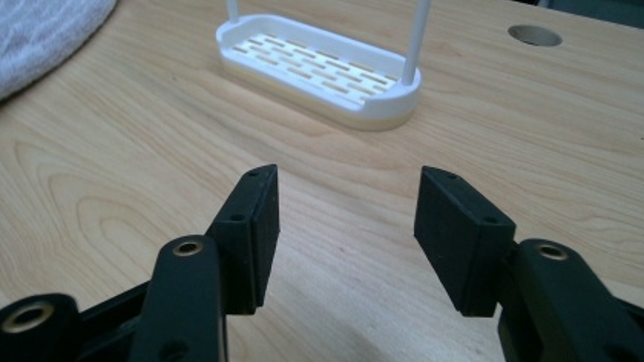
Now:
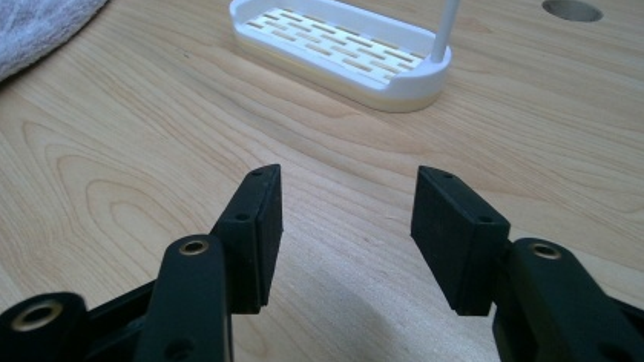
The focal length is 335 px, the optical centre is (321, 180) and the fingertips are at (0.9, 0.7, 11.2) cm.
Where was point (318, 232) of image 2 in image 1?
[296, 243]
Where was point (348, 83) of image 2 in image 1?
[327, 104]
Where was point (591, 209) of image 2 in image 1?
[547, 218]
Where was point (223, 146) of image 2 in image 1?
[209, 164]
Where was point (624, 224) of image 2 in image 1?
[577, 232]
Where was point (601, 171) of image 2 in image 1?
[557, 183]
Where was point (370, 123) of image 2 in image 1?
[347, 141]
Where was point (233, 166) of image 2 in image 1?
[218, 183]
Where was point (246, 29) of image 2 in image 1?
[231, 54]
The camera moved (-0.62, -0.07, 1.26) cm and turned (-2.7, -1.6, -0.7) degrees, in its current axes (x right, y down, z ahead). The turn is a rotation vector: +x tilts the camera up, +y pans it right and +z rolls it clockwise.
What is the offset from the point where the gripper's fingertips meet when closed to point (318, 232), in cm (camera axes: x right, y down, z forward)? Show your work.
Same point in image 1: (296, 243)
Lens distortion: small
Corrected for the turn = (296, 243) rotated by (2.7, 1.6, 0.7) degrees = (305, 226)
Shift in x = 305 − 318 = -13 px
Pixels from centre = 305 − 321 = -16 px
Depth = (focal length × move right − pixels from centre × move ahead) / shift = (335 × (-0.62) − (-16) × 1.26) / (-13) = (-207.7 − (-20.16)) / (-13) = -187.54 / (-13) = 14.4 cm
Right of the camera = (x − centre x) × depth / focal length = (318 − 321) × 14.4 / 335 = -0.1 cm
Down from the camera = (y − centre y) × depth / focal length = (232 − 180) × 14.4 / 335 = 2.2 cm
Offset = (right, down, depth) − fingertips = (-0.1, 2.2, 14.4) − (0.9, 0.7, 11.2) = (-1.0, 1.5, 3.2) cm
Is that point where the fingertips would close? no
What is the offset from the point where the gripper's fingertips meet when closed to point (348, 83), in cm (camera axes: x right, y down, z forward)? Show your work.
Same point in image 1: (327, 104)
Lens distortion: small, but the parallax is too slight for a reliable depth
Depth ≈ 20.6 cm
Right of the camera = (x − centre x) × depth / focal length = (348 − 321) × 20.6 / 335 = 1.7 cm
Down from the camera = (y − centre y) × depth / focal length = (83 − 180) × 20.6 / 335 = -6.0 cm
Offset = (right, down, depth) − fingertips = (1.7, -6.0, 20.6) − (0.9, 0.7, 11.2) = (0.8, -6.7, 9.4) cm
Is that point where the fingertips would close? no
